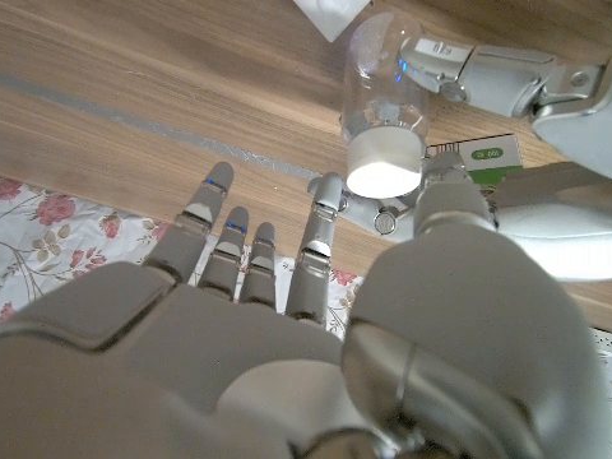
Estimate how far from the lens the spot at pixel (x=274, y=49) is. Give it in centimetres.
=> 24.2 centimetres
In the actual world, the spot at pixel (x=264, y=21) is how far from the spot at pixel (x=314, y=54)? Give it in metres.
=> 0.046 metres
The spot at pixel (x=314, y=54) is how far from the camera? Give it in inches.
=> 9.6 inches
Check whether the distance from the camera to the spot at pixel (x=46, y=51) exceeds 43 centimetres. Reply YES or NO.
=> NO
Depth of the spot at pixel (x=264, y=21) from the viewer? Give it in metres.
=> 0.225 metres
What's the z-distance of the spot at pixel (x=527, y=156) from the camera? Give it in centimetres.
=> 30.7 centimetres
